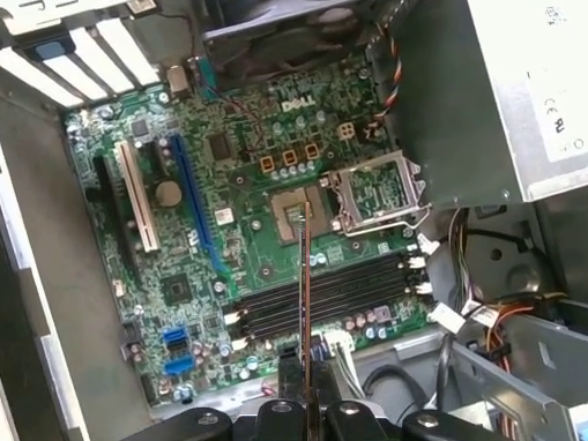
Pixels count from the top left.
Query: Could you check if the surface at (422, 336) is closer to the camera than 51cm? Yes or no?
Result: yes
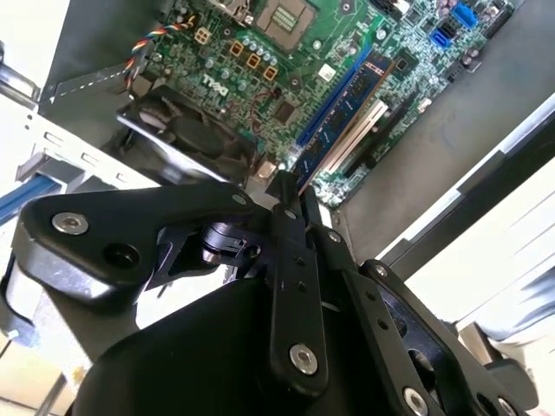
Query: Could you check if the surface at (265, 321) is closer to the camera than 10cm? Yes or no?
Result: yes
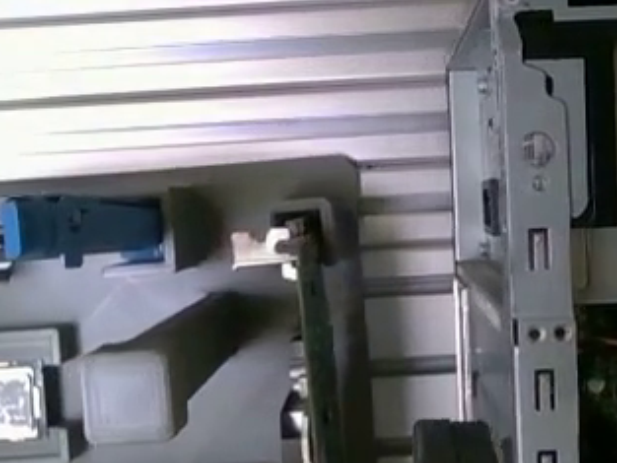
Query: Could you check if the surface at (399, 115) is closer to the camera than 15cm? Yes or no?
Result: no
